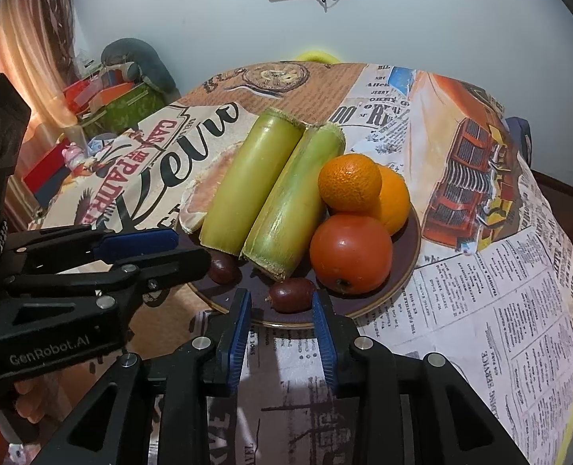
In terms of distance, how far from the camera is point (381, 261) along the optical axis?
123 millimetres

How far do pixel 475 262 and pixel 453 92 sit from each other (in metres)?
0.337

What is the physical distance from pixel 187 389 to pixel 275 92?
0.442m

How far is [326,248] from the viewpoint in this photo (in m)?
0.130

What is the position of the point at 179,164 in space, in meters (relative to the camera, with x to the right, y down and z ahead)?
(-0.137, -0.089, 0.288)

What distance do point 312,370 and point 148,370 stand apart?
95mm

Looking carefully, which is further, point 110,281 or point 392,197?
point 392,197

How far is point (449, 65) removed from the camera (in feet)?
2.499

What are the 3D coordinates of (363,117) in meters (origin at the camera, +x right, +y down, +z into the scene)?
(0.107, -0.159, 0.301)

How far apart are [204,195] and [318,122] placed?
21.8cm

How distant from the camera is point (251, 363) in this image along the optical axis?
0.131 metres

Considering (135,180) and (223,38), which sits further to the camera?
(223,38)

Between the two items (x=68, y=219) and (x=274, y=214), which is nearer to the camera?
(x=274, y=214)

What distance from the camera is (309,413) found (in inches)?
4.20

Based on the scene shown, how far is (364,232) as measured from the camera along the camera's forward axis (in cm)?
12.7

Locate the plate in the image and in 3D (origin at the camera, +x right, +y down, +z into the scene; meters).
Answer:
(410,252), at (0.083, 0.013, 0.150)

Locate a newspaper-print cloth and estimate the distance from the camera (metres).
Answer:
(485, 292), 0.130 metres

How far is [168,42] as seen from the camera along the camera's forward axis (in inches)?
38.88

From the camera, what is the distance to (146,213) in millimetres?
236
